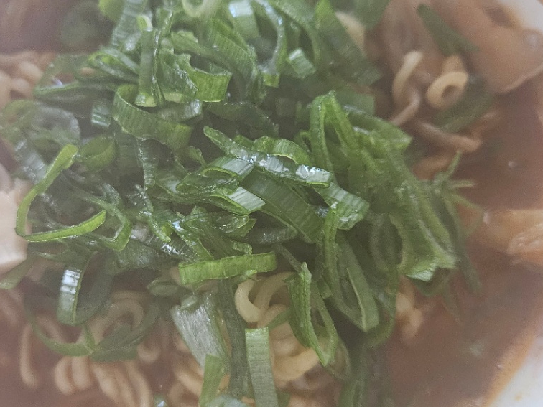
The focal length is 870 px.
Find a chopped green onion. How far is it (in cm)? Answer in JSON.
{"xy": [226, 268], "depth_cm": 17.4}
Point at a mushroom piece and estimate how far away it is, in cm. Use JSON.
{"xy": [452, 4], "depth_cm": 21.4}
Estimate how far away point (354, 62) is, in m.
0.201
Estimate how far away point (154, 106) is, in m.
0.188
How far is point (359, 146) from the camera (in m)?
0.181
